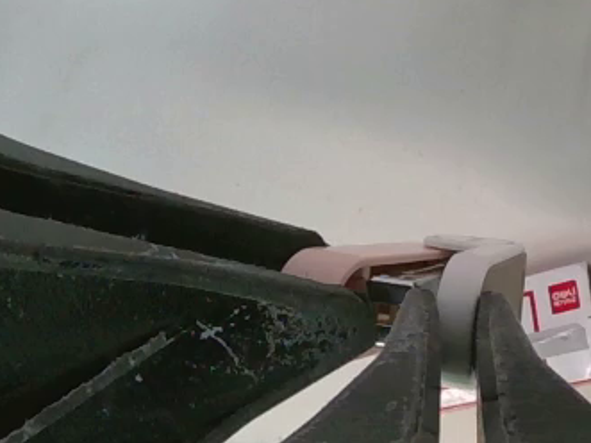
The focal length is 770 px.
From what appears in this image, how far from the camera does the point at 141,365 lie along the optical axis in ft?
0.445

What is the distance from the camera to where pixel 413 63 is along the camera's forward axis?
0.978 feet

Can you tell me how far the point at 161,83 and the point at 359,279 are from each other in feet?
0.793

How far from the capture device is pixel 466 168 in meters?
0.279

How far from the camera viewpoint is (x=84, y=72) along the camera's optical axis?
1.327ft

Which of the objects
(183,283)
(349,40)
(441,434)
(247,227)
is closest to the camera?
(441,434)

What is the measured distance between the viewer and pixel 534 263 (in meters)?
0.259

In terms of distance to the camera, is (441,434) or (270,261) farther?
(270,261)

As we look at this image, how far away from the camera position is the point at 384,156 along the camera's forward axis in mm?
300

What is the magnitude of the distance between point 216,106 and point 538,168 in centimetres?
15.2

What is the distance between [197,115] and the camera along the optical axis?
359 millimetres

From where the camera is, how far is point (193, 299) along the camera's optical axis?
13.5 centimetres

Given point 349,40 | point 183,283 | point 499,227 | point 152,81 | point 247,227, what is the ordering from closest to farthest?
1. point 183,283
2. point 247,227
3. point 499,227
4. point 349,40
5. point 152,81

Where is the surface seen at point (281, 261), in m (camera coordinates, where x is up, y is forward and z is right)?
(-0.008, 0.165, -0.002)

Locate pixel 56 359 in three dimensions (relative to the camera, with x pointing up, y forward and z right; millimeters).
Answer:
(-22, 132, -36)

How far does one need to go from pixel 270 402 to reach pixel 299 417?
0.546 feet

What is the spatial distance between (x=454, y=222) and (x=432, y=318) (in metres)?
0.160

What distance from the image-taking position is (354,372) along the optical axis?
0.965 ft

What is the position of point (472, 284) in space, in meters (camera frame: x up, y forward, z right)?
(-0.012, 0.141, 0.033)

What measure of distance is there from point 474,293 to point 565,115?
14.9cm

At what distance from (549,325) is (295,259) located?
11.3 cm

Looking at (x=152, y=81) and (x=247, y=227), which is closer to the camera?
(x=247, y=227)

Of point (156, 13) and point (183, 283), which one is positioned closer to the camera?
point (183, 283)
